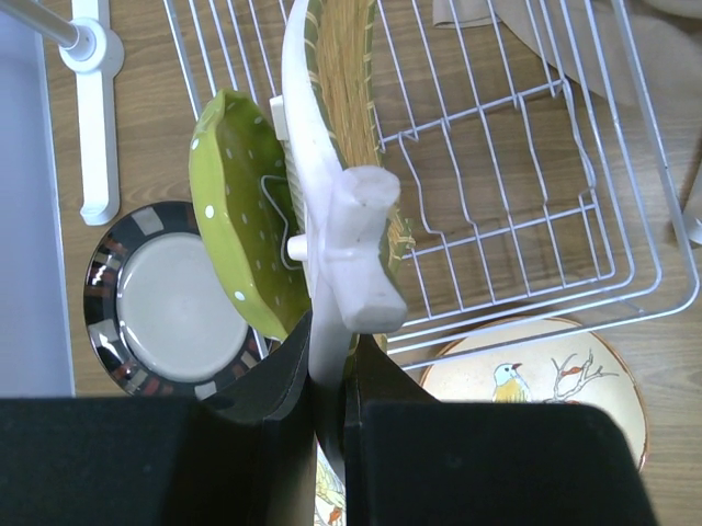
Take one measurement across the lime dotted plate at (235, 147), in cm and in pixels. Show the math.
Actual span ~ 16.1 cm
Edges: (222, 91), (268, 337)
Apparent span = sqrt((268 - 222)**2 + (337 - 91)**2) = 250 px
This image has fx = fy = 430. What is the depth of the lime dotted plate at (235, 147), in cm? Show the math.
Distance from the camera = focal length * actual span / apparent span = 430 * 16.1 / 250 = 27.7 cm
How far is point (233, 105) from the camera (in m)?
0.293
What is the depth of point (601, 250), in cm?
38.9
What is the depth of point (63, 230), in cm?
49.7
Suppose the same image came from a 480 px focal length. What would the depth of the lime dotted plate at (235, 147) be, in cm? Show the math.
Distance from the camera = focal length * actual span / apparent span = 480 * 16.1 / 250 = 30.9 cm
